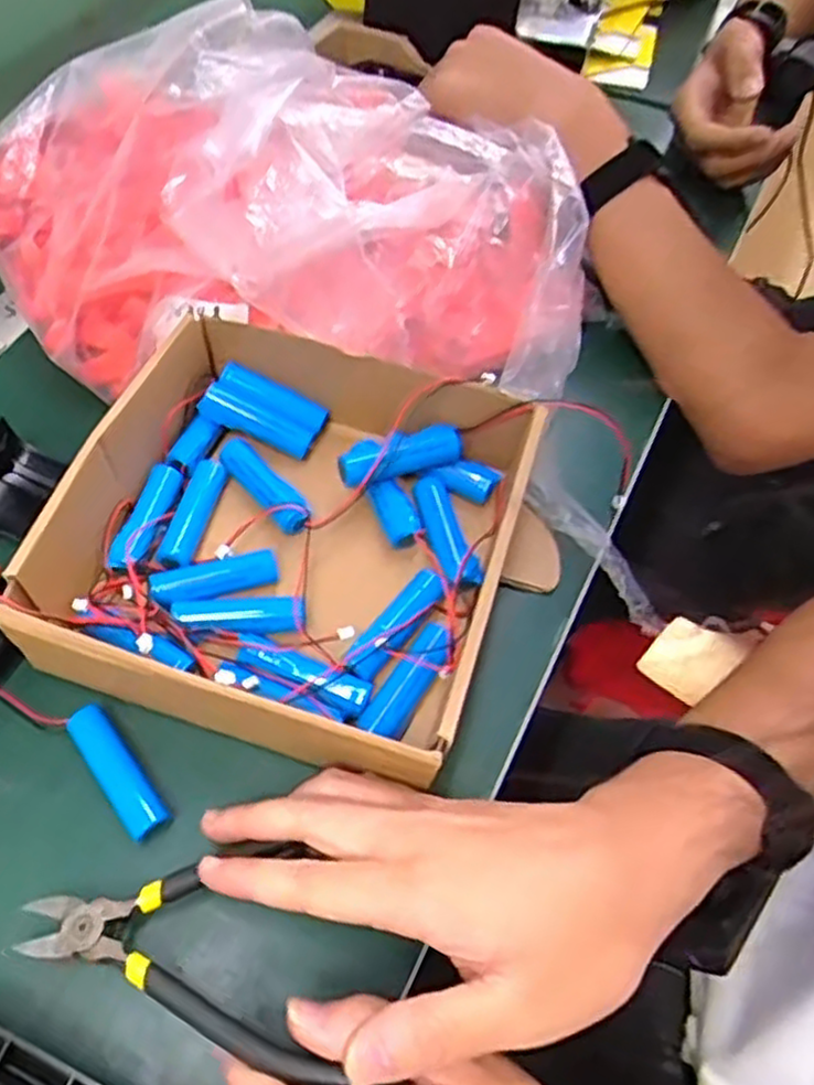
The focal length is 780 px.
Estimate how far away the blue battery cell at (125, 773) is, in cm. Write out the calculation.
Edges: (77, 710), (154, 831)
Real size ≈ 6.6 cm
Size in pixels = sqrt((154 - 77)^2 + (831 - 710)^2) = 143 px
Distance = focal length * real size / size in pixels = 780 * 6.6 / 143 = 36.0 cm
